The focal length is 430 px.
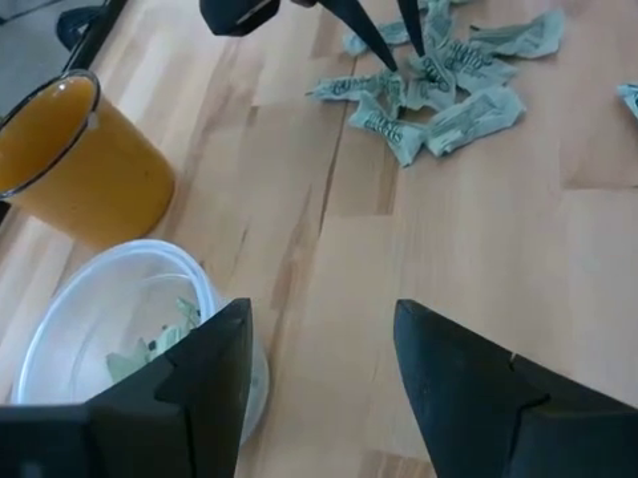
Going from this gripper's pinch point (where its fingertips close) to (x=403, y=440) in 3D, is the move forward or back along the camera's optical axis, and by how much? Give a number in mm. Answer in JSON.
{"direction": "forward", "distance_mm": 89}

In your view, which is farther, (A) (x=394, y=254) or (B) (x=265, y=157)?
(B) (x=265, y=157)

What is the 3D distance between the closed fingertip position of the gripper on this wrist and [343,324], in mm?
130

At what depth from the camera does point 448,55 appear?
0.951 feet

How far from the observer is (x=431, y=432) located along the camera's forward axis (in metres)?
0.087

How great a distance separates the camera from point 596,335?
0.638 ft

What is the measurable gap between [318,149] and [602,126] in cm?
16.6

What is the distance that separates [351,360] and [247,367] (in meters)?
0.140

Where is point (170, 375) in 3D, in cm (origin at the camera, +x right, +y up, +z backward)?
(-2.3, -2.1, -6.5)

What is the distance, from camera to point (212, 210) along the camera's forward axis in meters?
0.316

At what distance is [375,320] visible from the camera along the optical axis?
0.759 ft

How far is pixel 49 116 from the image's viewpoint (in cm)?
31.6

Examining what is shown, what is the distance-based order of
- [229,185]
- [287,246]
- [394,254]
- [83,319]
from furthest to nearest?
[229,185] → [287,246] → [394,254] → [83,319]

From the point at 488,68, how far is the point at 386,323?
0.174 meters

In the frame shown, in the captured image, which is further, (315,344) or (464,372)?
(315,344)

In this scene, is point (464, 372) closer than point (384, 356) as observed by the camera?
Yes

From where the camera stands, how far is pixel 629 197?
0.715 feet

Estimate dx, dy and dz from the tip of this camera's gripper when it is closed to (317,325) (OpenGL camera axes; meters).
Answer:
(-0.003, -0.029, -0.132)

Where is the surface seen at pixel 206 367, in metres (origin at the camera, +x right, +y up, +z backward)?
(-0.018, -0.021, -0.068)

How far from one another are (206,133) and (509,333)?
10.89 inches

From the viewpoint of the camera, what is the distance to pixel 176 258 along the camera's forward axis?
0.197 metres

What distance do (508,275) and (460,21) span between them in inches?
7.86

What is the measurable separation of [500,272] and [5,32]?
424.6 cm

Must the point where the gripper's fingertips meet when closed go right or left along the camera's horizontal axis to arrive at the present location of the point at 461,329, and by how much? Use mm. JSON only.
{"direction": "right", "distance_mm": 27}

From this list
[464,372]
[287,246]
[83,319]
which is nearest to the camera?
[464,372]

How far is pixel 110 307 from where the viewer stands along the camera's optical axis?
0.711 ft

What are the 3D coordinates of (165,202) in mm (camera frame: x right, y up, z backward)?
(-121, 29, -331)
